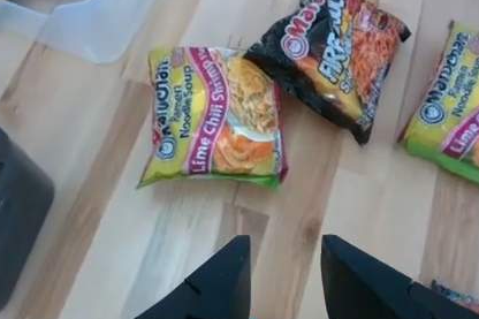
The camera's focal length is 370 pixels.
Would the yellow-edged packet at 214,118 need to move right or left in this photo to end up aligned with the gripper?
right

From the viewpoint of the camera, is the yellow-edged packet at 214,118 to the right or left of the dark packet at 335,47?
left

Considering only the image's vertical axis, to reach the yellow-edged packet at 214,118, which way does the dark packet at 335,47 need to move?
down

If the camera-carrying gripper advances 300 mm, do the fingertips stop short of the point even with the yellow-edged packet at 214,118? Return a boolean.
false

